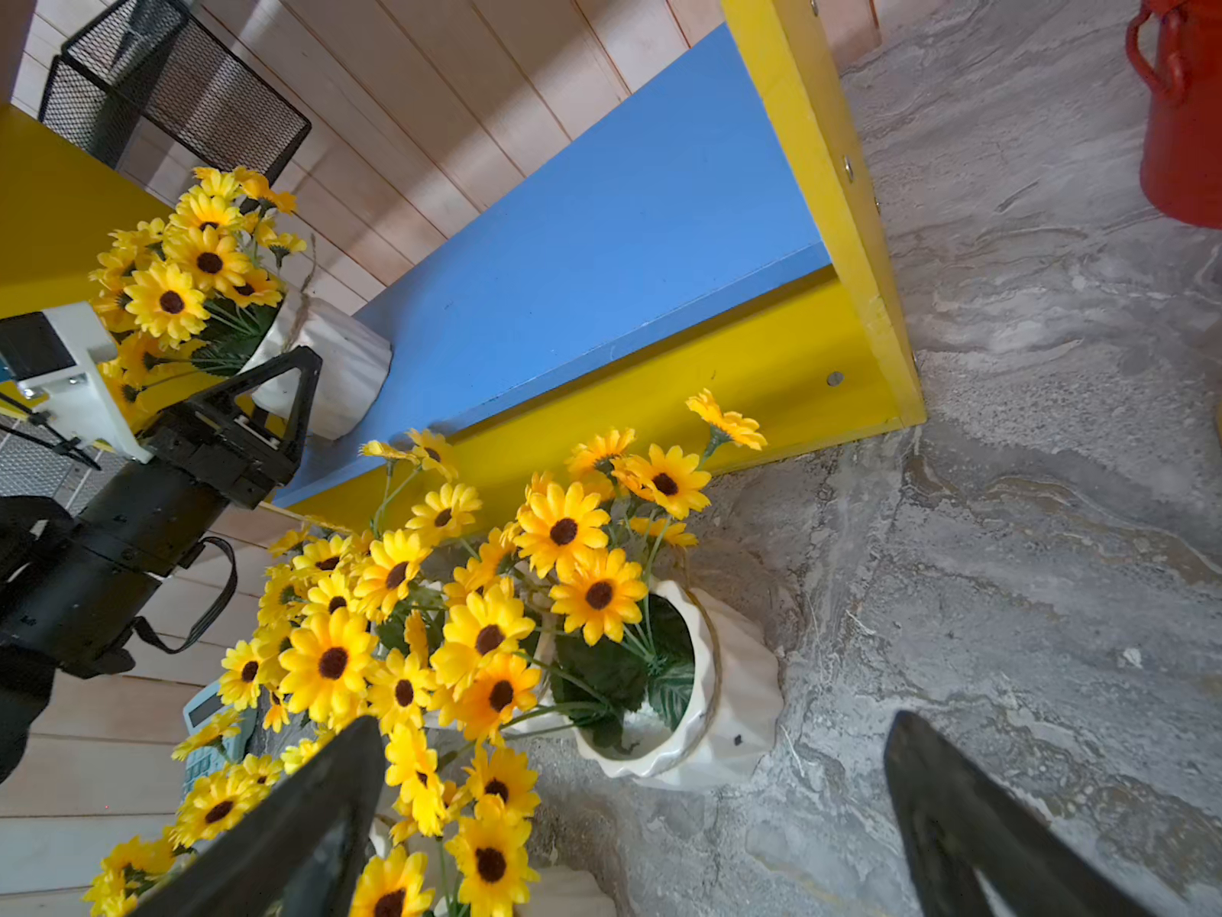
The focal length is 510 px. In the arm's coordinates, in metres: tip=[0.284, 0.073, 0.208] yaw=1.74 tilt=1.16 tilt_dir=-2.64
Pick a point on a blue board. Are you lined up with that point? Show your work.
Blue board: at (660, 224)
Spot straight below the gripper: (907, 789)
Offset right in the picture ≈ -0.025 m
Offset up in the picture ≈ 0.229 m
Picture right, in the arm's axes = (cos(yaw), sin(yaw)) = (cos(1.74), sin(1.74)) = (-0.168, 0.986)
Picture up, in the arm's axes = (-sin(yaw), cos(yaw)) = (-0.986, -0.168)
Move = offset right · picture right + offset up · picture up = -0.025 · (-0.168, 0.986) + 0.229 · (-0.986, -0.168) = (-0.222, -0.063) m
Target = tip + move = (0.284, 0.073) + (-0.222, -0.063) = (0.062, 0.010) m
Length of the move = √((-0.222)² + (-0.063)²) = 0.231 m
Lined up (within 0.02 m)? 0.231 ≥ 0.02, so no
